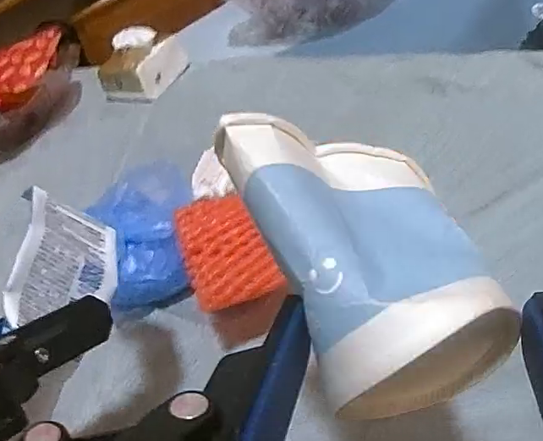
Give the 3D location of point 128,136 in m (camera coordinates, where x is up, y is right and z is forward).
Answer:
(0.095, -0.176, 0.607)

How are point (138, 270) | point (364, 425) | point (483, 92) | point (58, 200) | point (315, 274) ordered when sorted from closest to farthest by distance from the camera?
point (315, 274) < point (364, 425) < point (138, 270) < point (483, 92) < point (58, 200)

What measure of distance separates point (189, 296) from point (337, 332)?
25.4 centimetres

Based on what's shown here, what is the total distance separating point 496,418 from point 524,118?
246 millimetres

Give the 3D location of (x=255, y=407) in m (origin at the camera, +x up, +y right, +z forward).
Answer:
(-0.031, -0.004, 0.084)

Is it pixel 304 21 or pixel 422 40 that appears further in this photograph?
pixel 304 21

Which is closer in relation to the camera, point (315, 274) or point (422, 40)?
point (315, 274)

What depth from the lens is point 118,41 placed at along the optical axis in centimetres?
70.9

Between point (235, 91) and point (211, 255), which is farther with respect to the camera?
point (235, 91)

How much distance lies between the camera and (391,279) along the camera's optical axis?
105mm

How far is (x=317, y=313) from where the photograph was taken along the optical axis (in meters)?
0.107

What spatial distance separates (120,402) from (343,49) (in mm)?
489

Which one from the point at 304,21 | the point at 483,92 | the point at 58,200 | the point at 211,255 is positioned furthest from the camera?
the point at 304,21

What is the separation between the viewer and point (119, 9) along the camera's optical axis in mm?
1297

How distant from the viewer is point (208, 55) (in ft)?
2.483

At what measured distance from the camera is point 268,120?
0.132 metres

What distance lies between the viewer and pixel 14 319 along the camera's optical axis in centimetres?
19.3

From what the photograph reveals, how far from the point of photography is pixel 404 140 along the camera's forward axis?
0.392m

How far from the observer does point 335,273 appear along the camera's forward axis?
105 mm

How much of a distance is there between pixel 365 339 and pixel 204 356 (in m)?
0.217

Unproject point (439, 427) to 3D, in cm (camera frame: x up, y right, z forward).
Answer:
(-9.5, 7.0, 21.3)

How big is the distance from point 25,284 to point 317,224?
14.5 cm

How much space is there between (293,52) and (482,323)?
60.1cm
